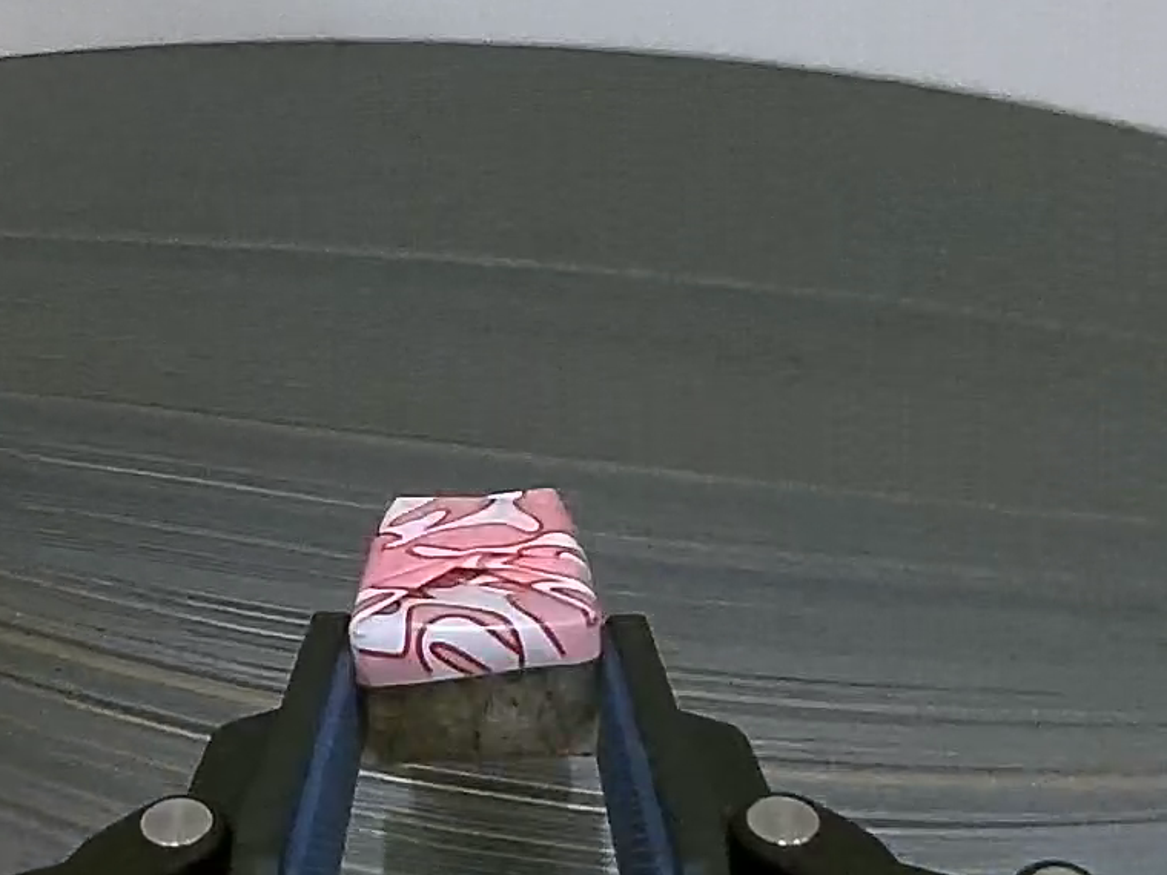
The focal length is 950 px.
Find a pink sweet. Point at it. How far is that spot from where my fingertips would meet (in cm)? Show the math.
Where the fingertips would meet: at (479, 663), depth ≈ 12.9 cm
Pink sweet: at (469, 581), depth ≈ 11.6 cm
Forward = object depth − fingertip depth = 11.6 − 12.9 = -1.3 cm
Right of the fingertips ≈ -0.1 cm
Down from the fingertips ≈ -1.5 cm
Straight-line distance = √(forward² + right² + down²) = √((-1.3)² + (-0.1)² + (-1.5)²) = 2.0 cm
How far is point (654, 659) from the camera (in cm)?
10.6
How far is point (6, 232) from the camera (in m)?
0.34
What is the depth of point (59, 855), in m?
0.18
